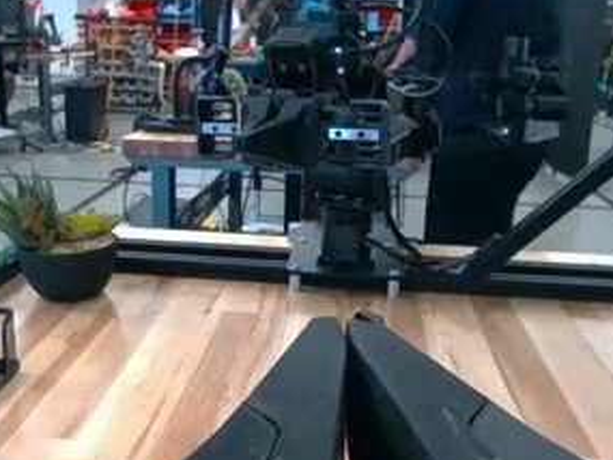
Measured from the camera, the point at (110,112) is 569 centimeters away.
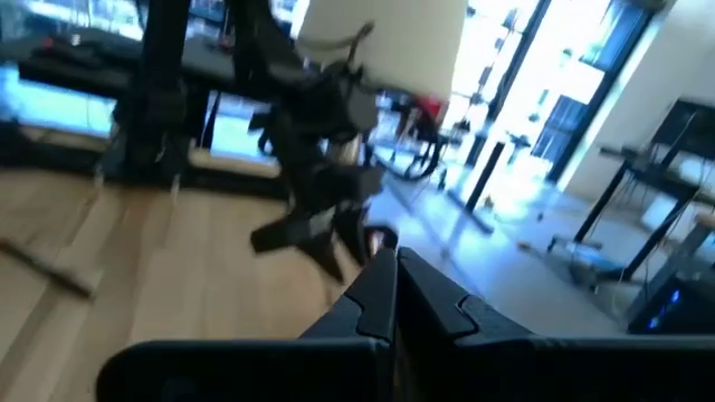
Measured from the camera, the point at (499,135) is 280 centimeters away.
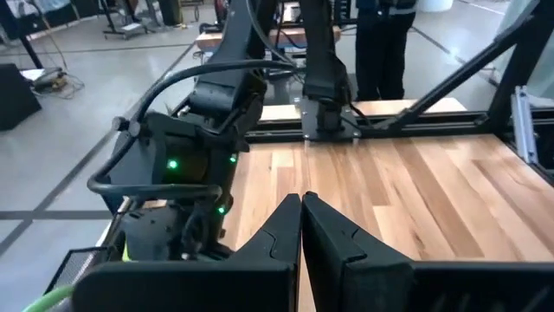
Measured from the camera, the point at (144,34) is 516 centimeters away.
